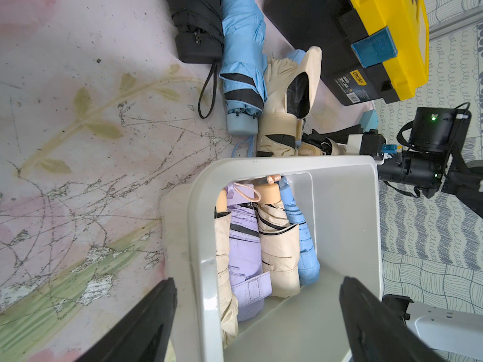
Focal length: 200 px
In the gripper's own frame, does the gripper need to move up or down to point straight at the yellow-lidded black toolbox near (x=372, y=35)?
Up
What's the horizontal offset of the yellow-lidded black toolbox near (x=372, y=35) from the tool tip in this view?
18.7 cm right
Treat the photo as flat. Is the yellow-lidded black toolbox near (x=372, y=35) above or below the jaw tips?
Above
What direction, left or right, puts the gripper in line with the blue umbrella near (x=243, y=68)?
Left
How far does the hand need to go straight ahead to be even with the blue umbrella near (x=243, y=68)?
Approximately 22.8 cm
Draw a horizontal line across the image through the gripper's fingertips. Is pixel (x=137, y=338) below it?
Yes
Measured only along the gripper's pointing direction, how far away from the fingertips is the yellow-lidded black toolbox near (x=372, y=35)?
Approximately 33.1 cm
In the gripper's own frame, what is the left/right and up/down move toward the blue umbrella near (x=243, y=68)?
1.9 cm left / 8.6 cm up
